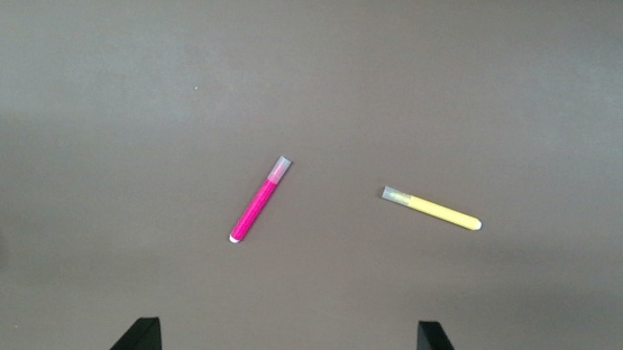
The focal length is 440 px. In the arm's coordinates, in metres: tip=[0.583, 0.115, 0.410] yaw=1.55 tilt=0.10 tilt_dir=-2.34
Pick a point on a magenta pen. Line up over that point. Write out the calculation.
Magenta pen: at (271, 182)
Going straight down, the gripper lands at: (334, 201)
Gap right in the image ≈ -0.083 m
Gap up in the image ≈ 0.027 m
Image right, in the arm's axes = (cos(yaw), sin(yaw)) = (cos(1.55), sin(1.55)) = (0.021, 1.000)
Image up, in the arm's axes = (-sin(yaw), cos(yaw)) = (-1.000, 0.021)
Move = gap right × image right + gap up × image up = -0.083 × (0.021, 1.000) + 0.027 × (-1.000, 0.021) = (-0.029, -0.082) m
Target = tip + move = (0.583, 0.115) + (-0.029, -0.082) = (0.554, 0.033) m
Distance to move = √((-0.029)² + (-0.082)²) = 0.087 m
Lined up before the move (within 0.02 m)? 0.087 ≥ 0.02, so no
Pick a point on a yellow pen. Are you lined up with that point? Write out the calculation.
Yellow pen: at (411, 201)
Going straight down, the gripper lands at: (334, 201)
Gap right in the image ≈ 0.100 m
Gap up in the image ≈ -0.001 m
Image right, in the arm's axes = (cos(yaw), sin(yaw)) = (cos(1.55), sin(1.55)) = (0.021, 1.000)
Image up, in the arm's axes = (-sin(yaw), cos(yaw)) = (-1.000, 0.021)
Move = gap right × image right + gap up × image up = 0.100 × (0.021, 1.000) + (-0.001) × (-1.000, 0.021) = (0.003, 0.100) m
Target = tip + move = (0.583, 0.115) + (0.003, 0.100) = (0.586, 0.215) m
Distance to move = √(0.003² + 0.100²) = 0.100 m
Lined up (within 0.02 m)? 0.100 ≥ 0.02, so no
